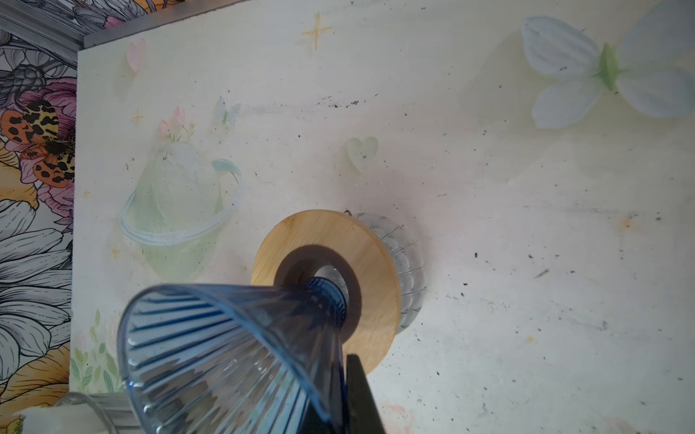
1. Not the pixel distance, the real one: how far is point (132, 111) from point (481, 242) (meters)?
0.536 m
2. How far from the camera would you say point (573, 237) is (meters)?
0.184 m
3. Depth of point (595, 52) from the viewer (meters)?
0.177 m
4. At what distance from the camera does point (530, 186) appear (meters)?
0.194 m
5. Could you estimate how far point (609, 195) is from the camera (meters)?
0.176 m
